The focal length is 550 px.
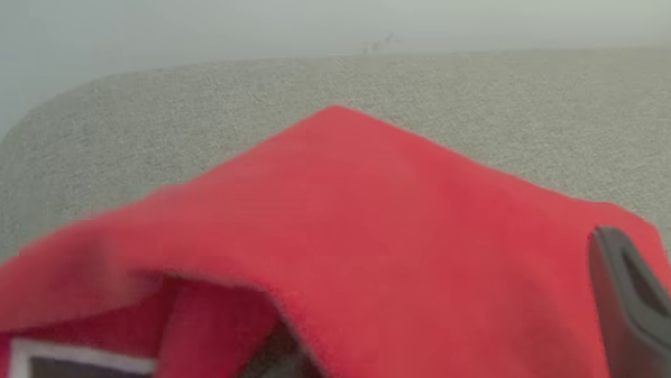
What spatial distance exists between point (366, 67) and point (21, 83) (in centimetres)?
43.8

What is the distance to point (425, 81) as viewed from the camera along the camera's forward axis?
1.240 ft

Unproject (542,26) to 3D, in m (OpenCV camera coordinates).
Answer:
(0.279, -0.222, 0.749)

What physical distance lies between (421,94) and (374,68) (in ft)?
0.15

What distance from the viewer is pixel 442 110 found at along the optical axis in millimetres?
347

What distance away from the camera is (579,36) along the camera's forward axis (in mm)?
775

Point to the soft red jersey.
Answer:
(237,274)

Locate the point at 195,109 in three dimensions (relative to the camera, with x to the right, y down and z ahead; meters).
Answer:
(-0.079, -0.045, 0.358)

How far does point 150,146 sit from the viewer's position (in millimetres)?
335

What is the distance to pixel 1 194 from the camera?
31.2cm

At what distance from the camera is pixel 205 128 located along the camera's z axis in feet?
1.12

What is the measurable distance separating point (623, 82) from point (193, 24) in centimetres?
45.6

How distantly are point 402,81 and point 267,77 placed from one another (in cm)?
8.6

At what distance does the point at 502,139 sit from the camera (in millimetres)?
325

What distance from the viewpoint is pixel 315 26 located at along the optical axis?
69.0 centimetres
